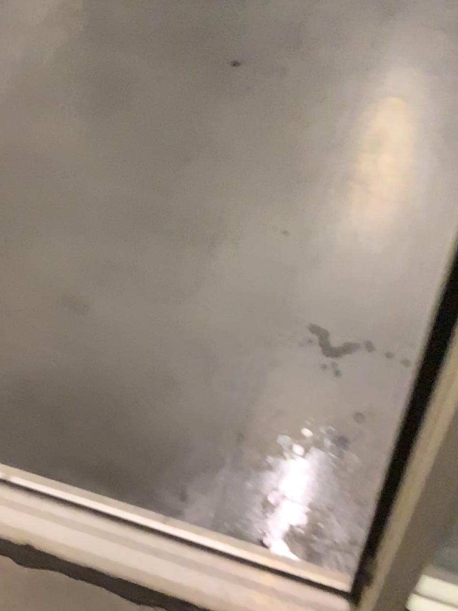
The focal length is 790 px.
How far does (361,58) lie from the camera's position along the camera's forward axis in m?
1.94

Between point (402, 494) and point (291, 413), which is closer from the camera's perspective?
point (402, 494)

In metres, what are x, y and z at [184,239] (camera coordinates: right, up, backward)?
(-0.09, 0.13, -1.61)

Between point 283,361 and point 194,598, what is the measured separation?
0.45 meters

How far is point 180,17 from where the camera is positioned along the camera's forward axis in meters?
2.08

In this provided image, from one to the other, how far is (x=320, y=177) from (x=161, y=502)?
793mm

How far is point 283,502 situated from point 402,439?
0.38 m

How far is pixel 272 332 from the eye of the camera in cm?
147

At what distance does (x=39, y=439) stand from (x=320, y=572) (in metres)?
0.51

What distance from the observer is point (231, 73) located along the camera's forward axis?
193 centimetres

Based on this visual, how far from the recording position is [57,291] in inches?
60.3

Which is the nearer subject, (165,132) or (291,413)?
(291,413)

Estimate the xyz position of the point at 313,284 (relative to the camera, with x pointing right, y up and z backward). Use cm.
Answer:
(16, 4, -153)

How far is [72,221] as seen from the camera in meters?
1.65

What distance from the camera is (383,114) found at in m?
1.82

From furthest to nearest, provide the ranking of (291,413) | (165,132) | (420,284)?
(165,132) → (420,284) → (291,413)

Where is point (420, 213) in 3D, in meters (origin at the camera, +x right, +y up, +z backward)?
(0.39, 0.19, -1.64)

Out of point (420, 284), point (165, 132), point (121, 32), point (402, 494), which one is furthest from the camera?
point (121, 32)

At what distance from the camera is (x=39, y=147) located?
1.79 m

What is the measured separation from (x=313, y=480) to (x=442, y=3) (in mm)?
1374

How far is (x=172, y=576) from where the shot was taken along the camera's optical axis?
1.16m

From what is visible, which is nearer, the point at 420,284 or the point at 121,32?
the point at 420,284

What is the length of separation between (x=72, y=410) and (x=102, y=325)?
183 mm
